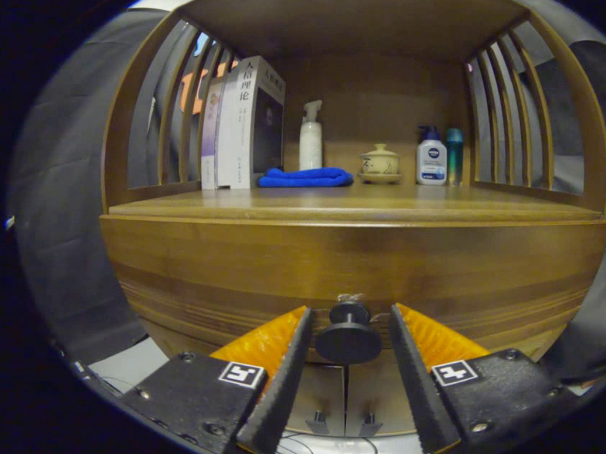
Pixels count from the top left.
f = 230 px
Which one is deeper in the image, the spot at x=492, y=180 or the spot at x=432, y=257?
=> the spot at x=492, y=180
Find the distance between the closed drawer at x=353, y=272 and the camera. In mm, please.
=> 138 mm
Which one's further back, the spot at x=197, y=341 or the spot at x=375, y=267?
=> the spot at x=197, y=341
What's the distance from my viewpoint to the spot at x=231, y=321? In mm, please.
=> 172 mm
Which one is deeper in the image, the spot at x=479, y=362 or the spot at x=463, y=79?
=> the spot at x=463, y=79
In the actual world, the spot at x=463, y=79 is how far from the closed drawer at x=353, y=272? In mm, please.
=> 567 mm
